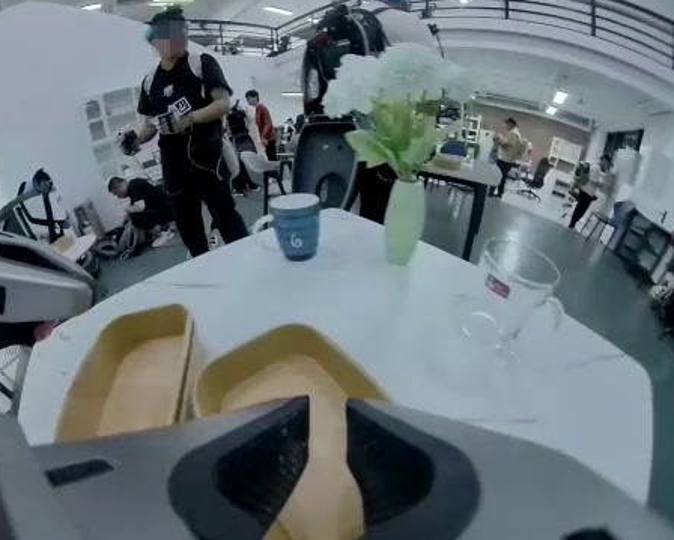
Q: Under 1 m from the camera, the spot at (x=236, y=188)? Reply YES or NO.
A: NO
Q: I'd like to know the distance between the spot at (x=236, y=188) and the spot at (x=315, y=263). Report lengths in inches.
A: My estimate is 142.5 in.
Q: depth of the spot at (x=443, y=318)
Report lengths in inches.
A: Close to 10.1 in.
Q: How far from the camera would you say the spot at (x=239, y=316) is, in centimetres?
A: Roughly 26.2 cm.
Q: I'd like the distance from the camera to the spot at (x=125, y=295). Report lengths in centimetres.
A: Roughly 29.5 cm.
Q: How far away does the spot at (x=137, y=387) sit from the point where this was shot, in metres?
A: The spot at (x=137, y=387) sits about 0.168 m away.
